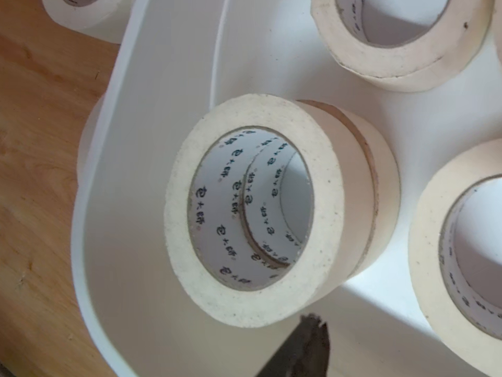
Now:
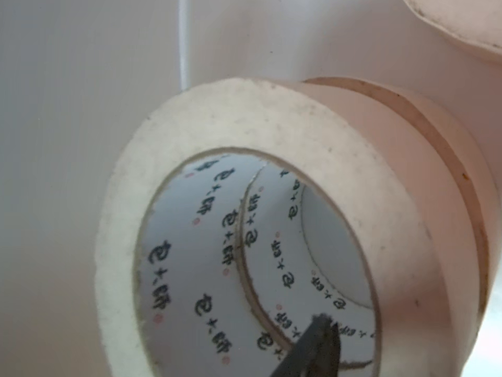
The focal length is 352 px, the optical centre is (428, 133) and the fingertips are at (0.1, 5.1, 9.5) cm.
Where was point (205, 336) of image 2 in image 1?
[222, 246]
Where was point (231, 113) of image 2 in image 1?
[246, 110]
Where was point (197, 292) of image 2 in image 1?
[218, 222]
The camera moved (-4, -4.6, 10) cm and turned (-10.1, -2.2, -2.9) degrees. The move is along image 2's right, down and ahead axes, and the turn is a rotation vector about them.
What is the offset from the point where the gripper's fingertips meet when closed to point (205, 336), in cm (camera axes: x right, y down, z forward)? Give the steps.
Match in image 1: (222, 246)
Lens distortion: small
Corrected for the turn = (222, 246) rotated by (10.1, 2.2, 2.9) degrees = (243, 170)
Parallax in y = 170 - 336 = -166 px
Pixels from centre = 170 - 133 = 37 px
Depth = (focal length * move down - pixels from centre * move ahead) / parallax = (352 * (-4.6) - 37 * 10) / (-166) = (-1619.2 - 370) / (-166) = -1989.2 / (-166) = 12.0 cm
Right of the camera ≈ -7.6 cm
Down from the camera ≈ 6.5 cm
Offset = (right, down, depth) - fingertips = (-7.6, 6.5, 12.0) - (0.1, 5.1, 9.5) = (-7.7, 1.4, 2.5) cm
Would the fingertips close on that exact spot? no
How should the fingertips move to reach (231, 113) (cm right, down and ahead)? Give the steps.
Match in image 1: (246, 110)
Lens distortion: small
Corrected for the turn = (246, 110) rotated by (10.1, 2.2, 2.9) degrees = (261, 38)
Parallax in y = 38 - 113 = -75 px
Pixels from centre = 38 - 133 = -95 px
Depth = (focal length * move down - pixels from centre * move ahead) / parallax = (352 * (-4.6) - (-95) * 10) / (-75) = (-1619.2 - (-950)) / (-75) = -669.2 / (-75) = 8.9 cm
Right of the camera = (x - centre x) * depth / focal length = (231 - 428) * 8.9 / 352 = -5.0 cm
Down from the camera = (y - centre y) * depth / focal length = (113 - 133) * 8.9 / 352 = -0.5 cm
Offset = (right, down, depth) - fingertips = (-5.0, -0.5, 8.9) - (0.1, 5.1, 9.5) = (-5.1, -5.6, -0.6) cm
Would the fingertips close on that exact spot? no
